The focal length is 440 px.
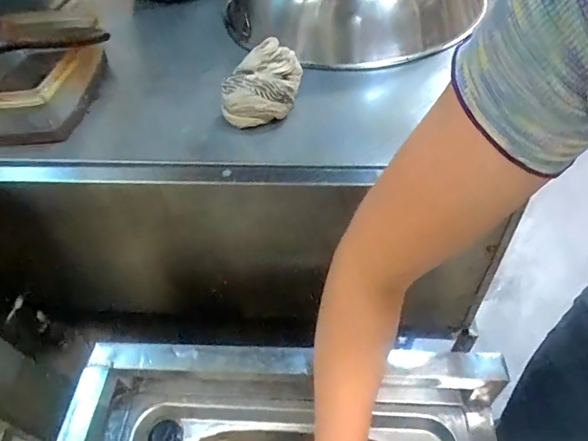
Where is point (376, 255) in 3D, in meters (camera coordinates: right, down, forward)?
(0.060, 0.026, 0.321)

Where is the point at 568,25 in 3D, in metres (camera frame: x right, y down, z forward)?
(0.112, -0.080, 0.180)

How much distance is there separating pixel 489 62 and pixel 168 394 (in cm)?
51.3

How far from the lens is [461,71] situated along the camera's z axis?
23.0cm

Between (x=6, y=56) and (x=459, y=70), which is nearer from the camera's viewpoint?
(x=459, y=70)

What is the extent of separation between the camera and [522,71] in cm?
20.0

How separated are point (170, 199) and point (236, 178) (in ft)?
0.673

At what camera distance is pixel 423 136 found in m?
0.289

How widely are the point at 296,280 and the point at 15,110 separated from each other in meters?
0.490

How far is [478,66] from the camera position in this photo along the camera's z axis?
0.220m

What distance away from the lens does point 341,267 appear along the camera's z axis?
0.339 metres

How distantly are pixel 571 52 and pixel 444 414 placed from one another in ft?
1.445

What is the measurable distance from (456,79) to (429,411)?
1.354 ft

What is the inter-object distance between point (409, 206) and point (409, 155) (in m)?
0.035

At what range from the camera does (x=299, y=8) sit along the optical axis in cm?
58.4

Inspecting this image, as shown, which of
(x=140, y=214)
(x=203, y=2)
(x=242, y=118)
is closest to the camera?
(x=242, y=118)

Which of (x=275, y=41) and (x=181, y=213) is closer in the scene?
(x=275, y=41)

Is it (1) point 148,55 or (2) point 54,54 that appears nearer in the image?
(2) point 54,54

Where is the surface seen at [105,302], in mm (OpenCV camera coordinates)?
(-299, 131, 698)

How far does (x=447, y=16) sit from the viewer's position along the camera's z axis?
61.9cm

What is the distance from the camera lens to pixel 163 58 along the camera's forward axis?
657 millimetres

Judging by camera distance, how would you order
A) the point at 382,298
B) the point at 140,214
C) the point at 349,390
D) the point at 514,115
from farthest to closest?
1. the point at 140,214
2. the point at 349,390
3. the point at 382,298
4. the point at 514,115

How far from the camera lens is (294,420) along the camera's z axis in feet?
1.694
